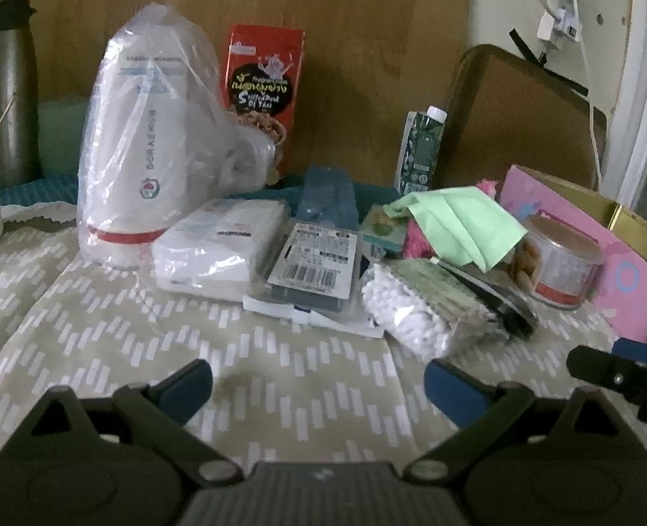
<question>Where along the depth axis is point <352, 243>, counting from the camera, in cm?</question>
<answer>24.0 centimeters from the camera.</answer>
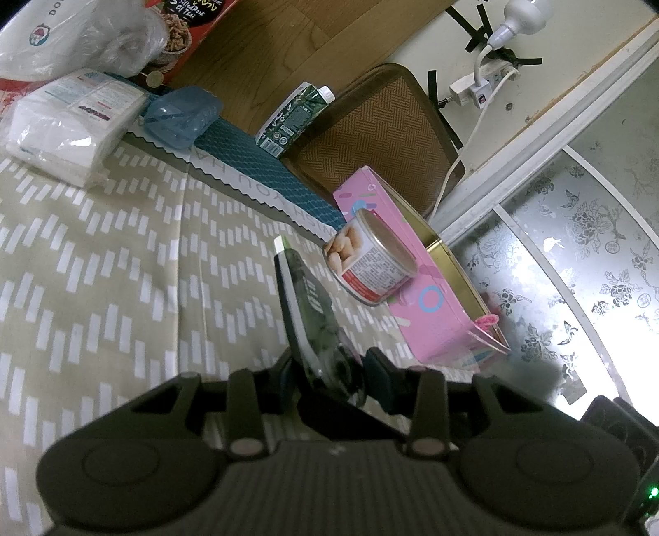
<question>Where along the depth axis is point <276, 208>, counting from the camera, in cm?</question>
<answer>28.2 centimeters from the camera.</answer>
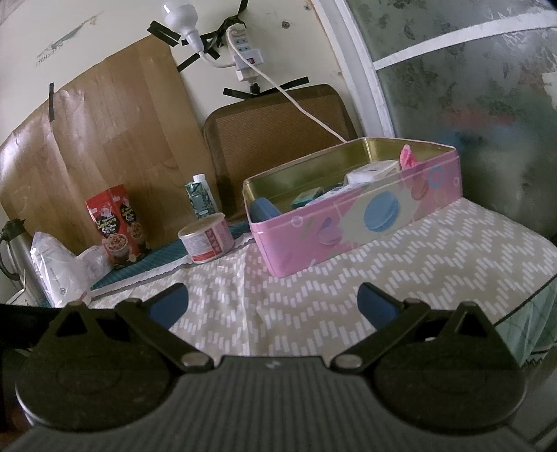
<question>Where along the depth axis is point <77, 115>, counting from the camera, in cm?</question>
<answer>47.3 centimeters from the camera.</answer>
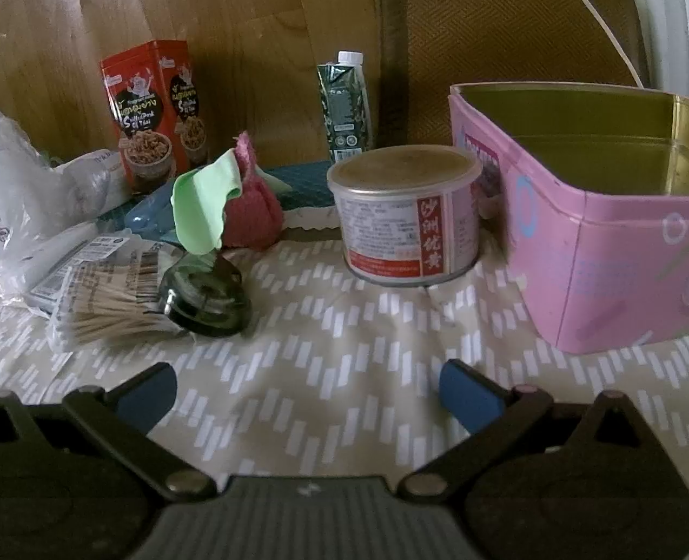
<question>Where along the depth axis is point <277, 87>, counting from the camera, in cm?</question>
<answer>44.2 centimeters from the camera.</answer>
